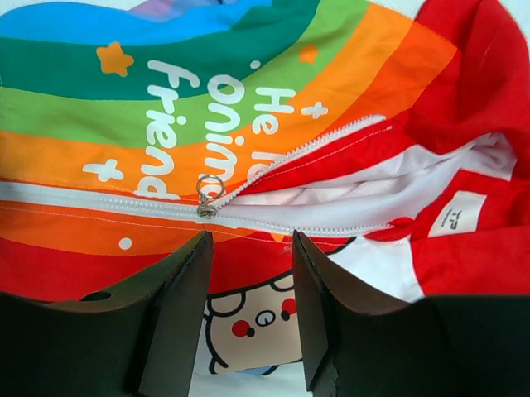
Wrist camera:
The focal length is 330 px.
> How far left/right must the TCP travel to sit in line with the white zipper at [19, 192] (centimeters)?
17.1 cm to the left.
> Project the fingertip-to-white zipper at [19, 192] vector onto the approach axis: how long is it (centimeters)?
6.9 cm.
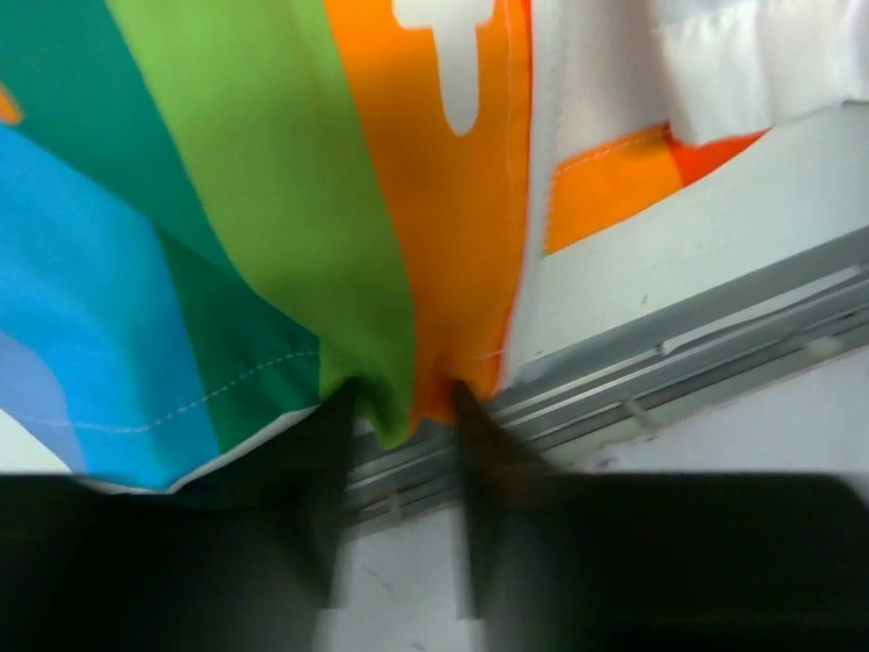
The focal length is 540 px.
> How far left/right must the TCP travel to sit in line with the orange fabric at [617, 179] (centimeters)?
5.5 cm to the right.
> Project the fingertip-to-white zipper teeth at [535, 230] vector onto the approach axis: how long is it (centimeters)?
2.6 cm.
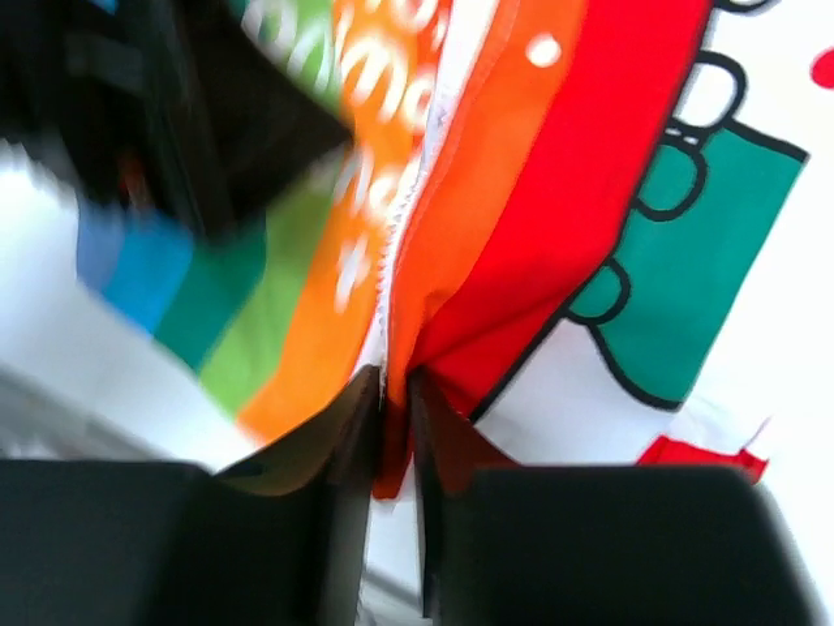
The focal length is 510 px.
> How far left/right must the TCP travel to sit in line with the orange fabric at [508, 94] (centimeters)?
3.8 cm to the right.
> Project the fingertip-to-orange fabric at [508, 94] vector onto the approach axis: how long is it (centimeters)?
9.2 cm.
